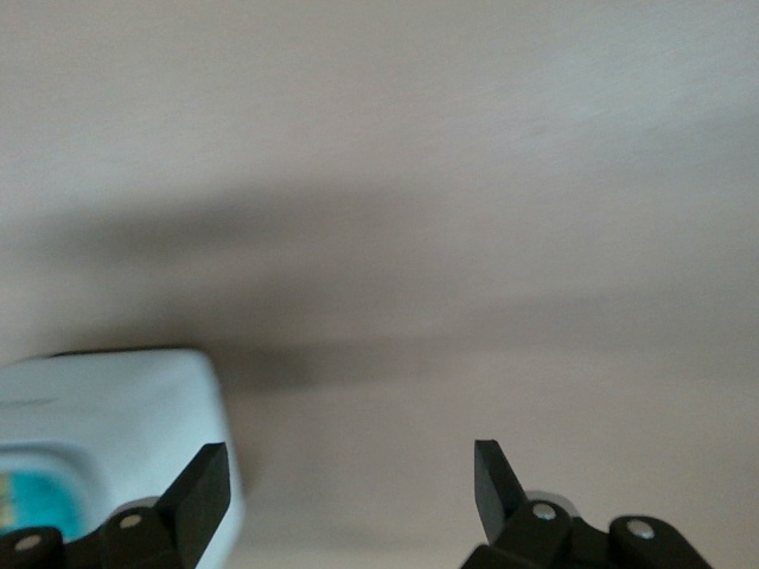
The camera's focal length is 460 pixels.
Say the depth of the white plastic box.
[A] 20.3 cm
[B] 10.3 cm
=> A
